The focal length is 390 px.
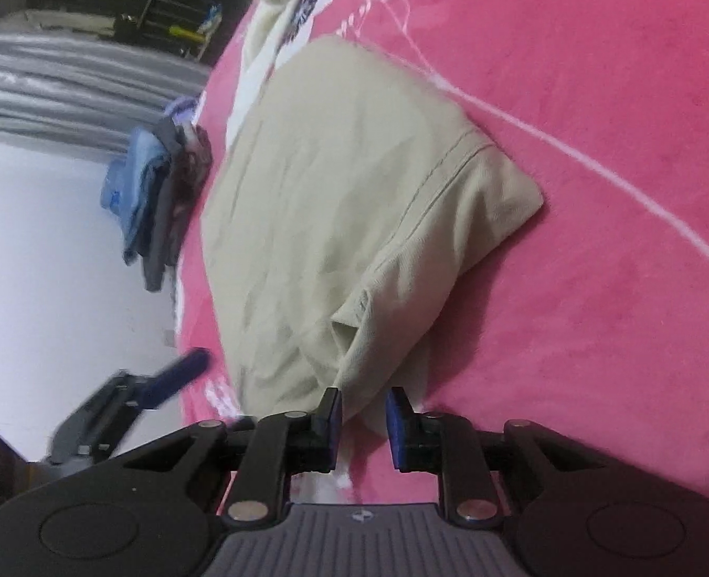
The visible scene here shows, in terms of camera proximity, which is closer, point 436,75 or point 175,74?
point 436,75

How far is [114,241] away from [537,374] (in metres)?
1.873

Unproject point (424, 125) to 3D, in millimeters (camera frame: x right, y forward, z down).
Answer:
(27, 142, -63)

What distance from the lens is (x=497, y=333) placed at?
14.5cm

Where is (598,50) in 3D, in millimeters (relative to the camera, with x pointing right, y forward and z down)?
(99, 116, -99)

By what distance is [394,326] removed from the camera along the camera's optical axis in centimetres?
13.4

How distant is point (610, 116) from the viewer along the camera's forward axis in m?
0.113

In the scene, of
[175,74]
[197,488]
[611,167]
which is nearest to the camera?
[197,488]

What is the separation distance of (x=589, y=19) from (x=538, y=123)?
6.1 centimetres

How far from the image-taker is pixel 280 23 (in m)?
0.478

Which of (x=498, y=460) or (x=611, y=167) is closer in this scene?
(x=498, y=460)

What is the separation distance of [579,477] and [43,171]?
2.309 meters

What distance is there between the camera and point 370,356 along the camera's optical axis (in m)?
0.132

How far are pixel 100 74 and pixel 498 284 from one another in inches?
74.94

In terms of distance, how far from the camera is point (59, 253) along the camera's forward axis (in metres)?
1.335

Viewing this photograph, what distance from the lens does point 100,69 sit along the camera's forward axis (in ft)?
4.179

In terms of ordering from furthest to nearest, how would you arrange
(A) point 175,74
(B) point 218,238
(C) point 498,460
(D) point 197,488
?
1. (A) point 175,74
2. (B) point 218,238
3. (C) point 498,460
4. (D) point 197,488

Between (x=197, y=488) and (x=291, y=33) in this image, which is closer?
(x=197, y=488)

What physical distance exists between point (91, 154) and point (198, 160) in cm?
149.9

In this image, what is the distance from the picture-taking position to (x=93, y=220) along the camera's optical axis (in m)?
1.558

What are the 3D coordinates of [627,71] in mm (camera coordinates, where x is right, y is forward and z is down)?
(103, 105, -84)

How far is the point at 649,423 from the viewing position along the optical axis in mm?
91

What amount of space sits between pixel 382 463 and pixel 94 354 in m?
1.401
